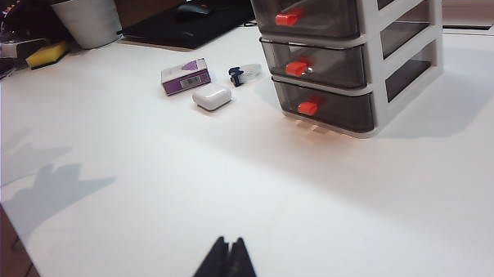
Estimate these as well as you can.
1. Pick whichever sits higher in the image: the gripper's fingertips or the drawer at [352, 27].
the drawer at [352, 27]
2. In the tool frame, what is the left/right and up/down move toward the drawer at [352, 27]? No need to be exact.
right by 3in and down by 1in
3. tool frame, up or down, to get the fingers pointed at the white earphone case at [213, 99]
down
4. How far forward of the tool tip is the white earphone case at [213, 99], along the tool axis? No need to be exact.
15in
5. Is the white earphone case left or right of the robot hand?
left
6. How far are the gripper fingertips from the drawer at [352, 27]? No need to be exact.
10in
